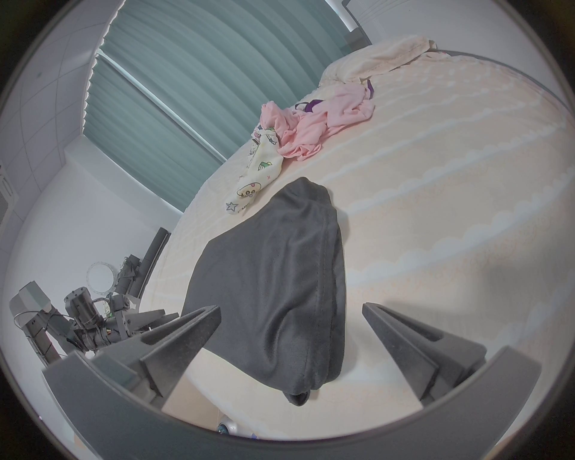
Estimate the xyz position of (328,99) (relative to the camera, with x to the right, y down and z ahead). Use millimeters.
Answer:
(103, -329, 312)

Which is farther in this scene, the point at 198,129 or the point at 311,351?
the point at 198,129

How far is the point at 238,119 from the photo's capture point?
1.331 metres

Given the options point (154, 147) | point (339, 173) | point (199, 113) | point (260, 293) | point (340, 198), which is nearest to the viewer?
point (260, 293)

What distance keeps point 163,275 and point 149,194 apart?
7.758 ft

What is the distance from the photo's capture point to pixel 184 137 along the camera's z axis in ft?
4.769

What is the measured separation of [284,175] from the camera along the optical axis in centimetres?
32.8

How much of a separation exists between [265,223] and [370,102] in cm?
35.0

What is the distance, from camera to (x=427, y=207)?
11.0cm

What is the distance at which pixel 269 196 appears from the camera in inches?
12.47

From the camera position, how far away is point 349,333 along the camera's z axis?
0.340ft

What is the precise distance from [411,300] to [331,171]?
203mm

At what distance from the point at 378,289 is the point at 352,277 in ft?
0.084

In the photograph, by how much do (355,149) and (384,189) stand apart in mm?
111

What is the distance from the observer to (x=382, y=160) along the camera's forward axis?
0.570 feet

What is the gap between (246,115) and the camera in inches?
51.26

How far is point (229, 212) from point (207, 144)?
1730 mm

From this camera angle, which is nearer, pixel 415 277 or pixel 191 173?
pixel 415 277

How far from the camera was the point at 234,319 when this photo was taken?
0.547ft

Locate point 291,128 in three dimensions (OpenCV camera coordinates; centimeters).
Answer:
(1.1, -24.4, 33.0)

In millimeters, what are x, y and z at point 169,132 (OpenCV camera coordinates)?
(-1395, -1166, 1372)

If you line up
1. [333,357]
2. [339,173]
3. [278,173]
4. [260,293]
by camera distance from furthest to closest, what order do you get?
1. [278,173]
2. [339,173]
3. [260,293]
4. [333,357]

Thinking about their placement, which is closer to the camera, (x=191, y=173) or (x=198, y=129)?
(x=198, y=129)
